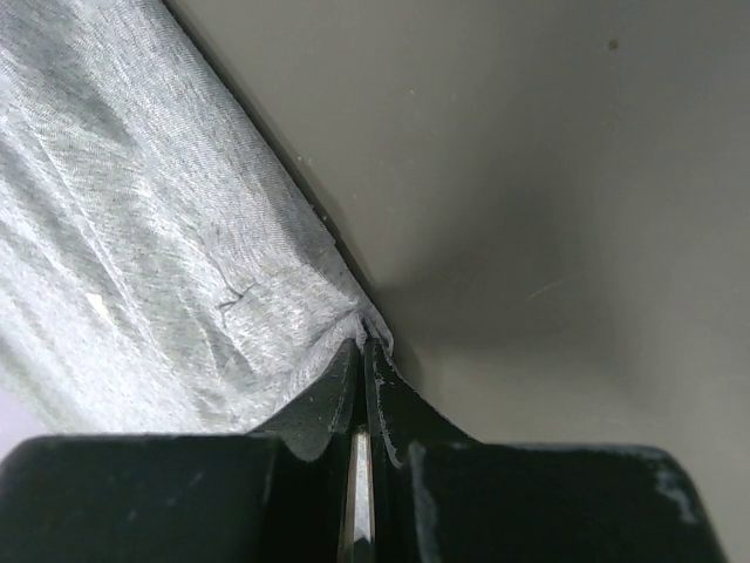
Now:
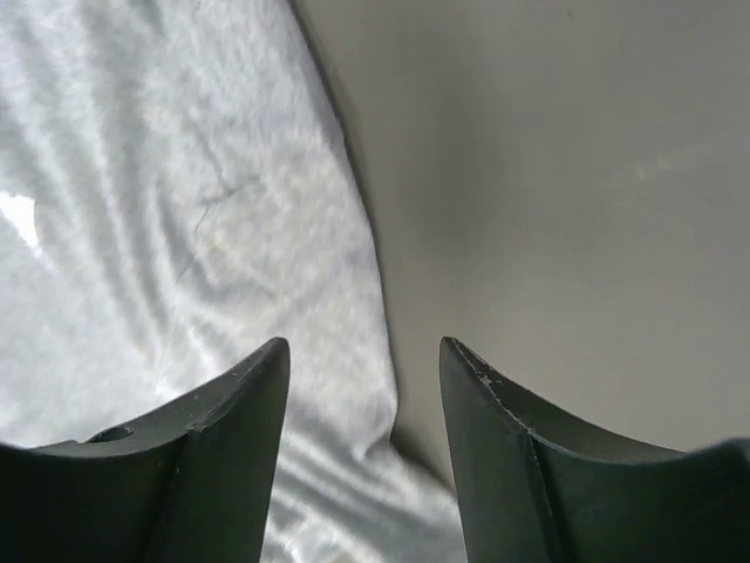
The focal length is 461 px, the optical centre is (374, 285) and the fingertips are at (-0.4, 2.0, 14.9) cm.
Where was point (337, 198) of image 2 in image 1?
[343, 308]
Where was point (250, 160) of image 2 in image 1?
[245, 269]
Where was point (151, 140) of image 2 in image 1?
[161, 241]
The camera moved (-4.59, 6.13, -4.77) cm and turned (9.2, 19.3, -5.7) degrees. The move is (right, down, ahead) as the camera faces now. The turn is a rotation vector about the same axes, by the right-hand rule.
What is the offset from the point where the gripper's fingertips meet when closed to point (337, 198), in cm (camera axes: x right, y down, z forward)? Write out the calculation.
Match in image 1: (343, 308)
Lens distortion: small
With the camera's turn undone = (343, 308) rotated by (-9.2, -19.3, 5.7) degrees = (168, 377)
Shift in y = 377 - 198 = 179 px
Pixels from centre = 377 - 285 = 92 px
Depth = (focal length · move down - pixels from centre · move ahead) / shift = (461 · 6.13 - 92 · (-4.77)) / 179 = (2825.93 - (-438.84)) / 179 = 3264.77 / 179 = 18.2 cm
Right of the camera = (x - centre x) · depth / focal length = (337 - 374) · 18.2 / 461 = -1.5 cm
Down from the camera = (y - centre y) · depth / focal length = (198 - 285) · 18.2 / 461 = -3.4 cm
Offset = (right, down, depth) - fingertips = (-1.5, -3.4, 18.2) - (-0.4, 2.0, 14.9) = (-1.1, -5.4, 3.3) cm
Between the fingers? no
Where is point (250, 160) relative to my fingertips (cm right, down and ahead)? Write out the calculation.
Match in image 1: (245, 269)
Lens distortion: small
With the camera's turn undone = (245, 269) rotated by (-9.2, -19.3, 5.7) degrees = (49, 324)
Shift in x = 49 - 250 = -201 px
Pixels from centre = 49 - 374 = -325 px
Depth = (focal length · move right - pixels from centre · move ahead) / shift = (461 · (-4.59) - (-325) · (-4.77)) / (-201) = (-2115.99 - 1550.25) / (-201) = -3666.24 / (-201) = 18.2 cm
Right of the camera = (x - centre x) · depth / focal length = (250 - 374) · 18.2 / 461 = -4.9 cm
Down from the camera = (y - centre y) · depth / focal length = (160 - 285) · 18.2 / 461 = -4.9 cm
Offset = (right, down, depth) - fingertips = (-4.9, -4.9, 18.2) - (-0.4, 2.0, 14.9) = (-4.5, -6.9, 3.3) cm
Between the fingers? no
